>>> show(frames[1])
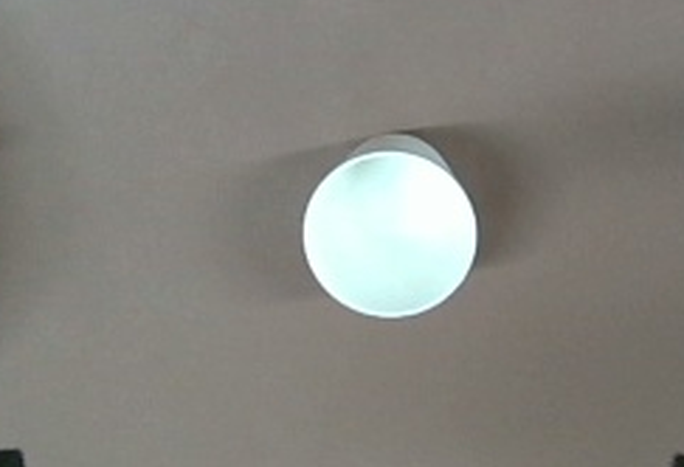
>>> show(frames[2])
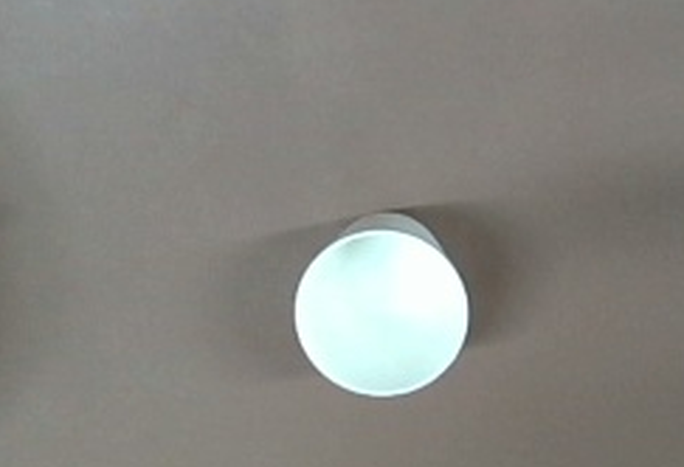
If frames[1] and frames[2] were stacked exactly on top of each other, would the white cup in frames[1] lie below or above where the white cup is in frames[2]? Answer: above
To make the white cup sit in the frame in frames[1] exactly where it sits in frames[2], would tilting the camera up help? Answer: yes
